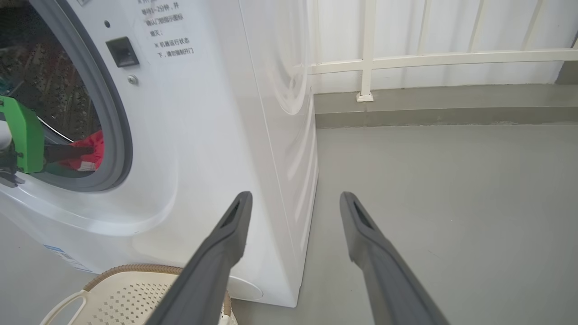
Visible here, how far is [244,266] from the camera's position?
0.306m

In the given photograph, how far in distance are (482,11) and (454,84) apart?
0.277 meters

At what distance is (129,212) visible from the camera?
31.6cm

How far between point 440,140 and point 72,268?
1177 millimetres

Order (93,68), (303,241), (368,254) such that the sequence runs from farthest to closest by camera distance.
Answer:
(303,241)
(93,68)
(368,254)

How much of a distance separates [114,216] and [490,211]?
77.5 cm

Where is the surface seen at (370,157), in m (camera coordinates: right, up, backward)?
(0.273, 0.010, -0.731)

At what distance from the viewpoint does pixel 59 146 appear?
323 millimetres

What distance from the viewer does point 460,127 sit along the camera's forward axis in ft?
2.572

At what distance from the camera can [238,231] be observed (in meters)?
0.078

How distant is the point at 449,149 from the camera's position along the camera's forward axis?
2.319ft

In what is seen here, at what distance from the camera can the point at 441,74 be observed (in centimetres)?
90.1

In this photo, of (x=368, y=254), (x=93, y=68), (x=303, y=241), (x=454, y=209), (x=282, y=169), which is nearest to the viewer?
(x=368, y=254)

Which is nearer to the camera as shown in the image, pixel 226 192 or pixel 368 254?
pixel 368 254

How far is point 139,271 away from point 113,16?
1.267 feet

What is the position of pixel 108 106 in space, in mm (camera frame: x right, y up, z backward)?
(-172, 52, -204)

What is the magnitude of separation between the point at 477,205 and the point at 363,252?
635 millimetres

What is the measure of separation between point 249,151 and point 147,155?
131mm

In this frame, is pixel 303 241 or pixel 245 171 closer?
pixel 245 171

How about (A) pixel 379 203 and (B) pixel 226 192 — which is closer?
(B) pixel 226 192

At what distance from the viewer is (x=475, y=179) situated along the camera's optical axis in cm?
59.0

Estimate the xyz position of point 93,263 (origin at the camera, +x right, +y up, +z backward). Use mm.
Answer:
(-415, -220, -446)

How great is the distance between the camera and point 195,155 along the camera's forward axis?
0.196 meters
